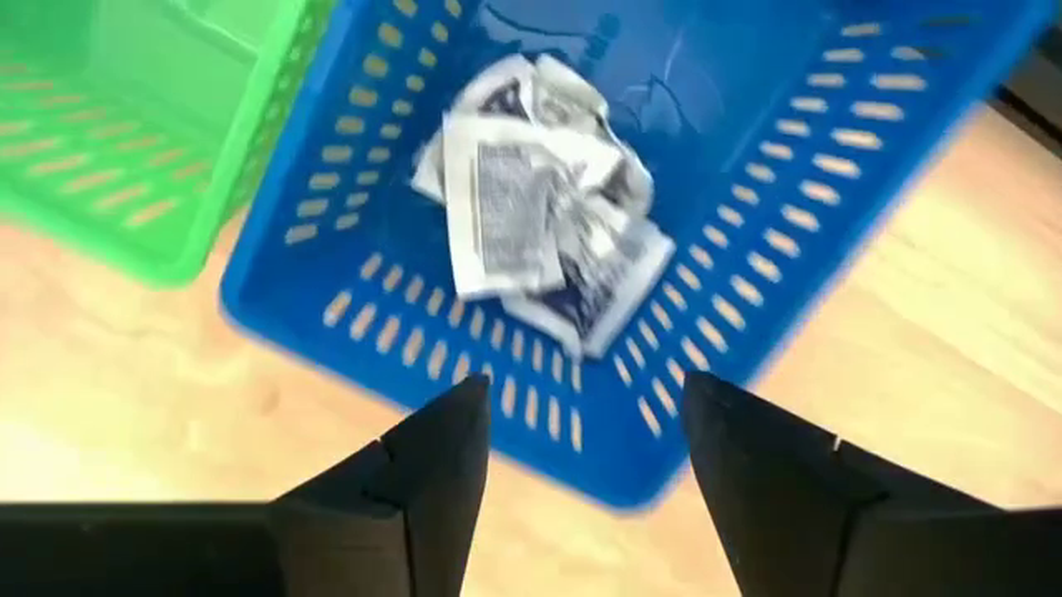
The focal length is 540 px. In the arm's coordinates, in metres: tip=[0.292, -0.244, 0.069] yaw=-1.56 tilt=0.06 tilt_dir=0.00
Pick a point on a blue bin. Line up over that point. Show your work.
Blue bin: pixel (787, 100)
Spot straight below the gripper: (565, 302)
Error right in the image ≈ 0.061 m
Error up in the image ≈ 0.060 m
Image right, in the arm's axes = (cos(yaw), sin(yaw)) = (cos(-1.56), sin(-1.56)) = (0.011, -1.000)
Image up, in the arm's axes = (-sin(yaw), cos(yaw)) = (1.000, 0.011)
Move = error right * image right + error up * image up = 0.061 * (0.011, -1.000) + 0.060 * (1.000, 0.011) = (0.061, -0.060) m
New position = tip + move = (0.292, -0.244) + (0.061, -0.060) = (0.353, -0.304) m
Length of the move = sqrt(0.061^2 + (-0.060)^2) = 0.086 m
Lined up already (within 0.02 m)? 0.086 >= 0.02, so no
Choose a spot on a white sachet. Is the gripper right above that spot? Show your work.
White sachet: pixel (525, 166)
Spot straight below the gripper: (565, 302)
Error right in the image ≈ -0.013 m
Error up in the image ≈ 0.042 m
Image right, in the arm's axes = (cos(yaw), sin(yaw)) = (cos(-1.56), sin(-1.56)) = (0.011, -1.000)
Image up, in the arm's axes = (-sin(yaw), cos(yaw)) = (1.000, 0.011)
Move = error right * image right + error up * image up = -0.013 * (0.011, -1.000) + 0.042 * (1.000, 0.011) = (0.042, 0.013) m
New position = tip + move = (0.292, -0.244) + (0.042, 0.013) = (0.334, -0.231) m
Length of the move = sqrt(0.042^2 + 0.013^2) = 0.044 m
Lined up (within 0.02 m)? 0.044 >= 0.02, so no
